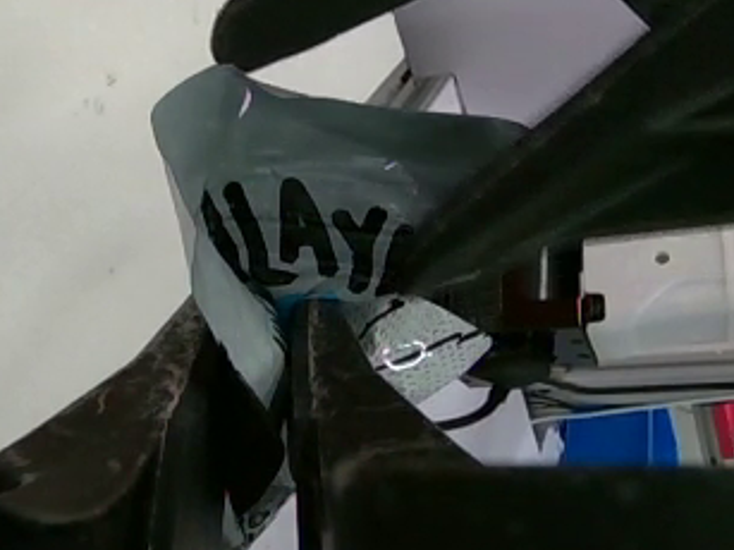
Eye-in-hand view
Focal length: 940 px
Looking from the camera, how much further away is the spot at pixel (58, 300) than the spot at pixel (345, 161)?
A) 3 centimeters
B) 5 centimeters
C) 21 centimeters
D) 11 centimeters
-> C)
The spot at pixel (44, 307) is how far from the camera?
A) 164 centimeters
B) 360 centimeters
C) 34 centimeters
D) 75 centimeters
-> C)
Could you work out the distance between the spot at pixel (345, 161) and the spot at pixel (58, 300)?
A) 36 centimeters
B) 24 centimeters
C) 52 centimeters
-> B)
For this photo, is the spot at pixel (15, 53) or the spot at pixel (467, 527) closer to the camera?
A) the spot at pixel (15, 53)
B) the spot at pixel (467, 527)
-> B)
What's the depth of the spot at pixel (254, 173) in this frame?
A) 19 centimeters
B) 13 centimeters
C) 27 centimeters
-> B)
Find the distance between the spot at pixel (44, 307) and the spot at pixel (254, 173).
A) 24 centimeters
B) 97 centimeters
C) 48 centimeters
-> A)
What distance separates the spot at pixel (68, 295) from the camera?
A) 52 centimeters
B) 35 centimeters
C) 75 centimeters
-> B)
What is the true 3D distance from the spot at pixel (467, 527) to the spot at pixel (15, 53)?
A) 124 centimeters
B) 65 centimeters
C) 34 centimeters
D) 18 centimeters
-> C)
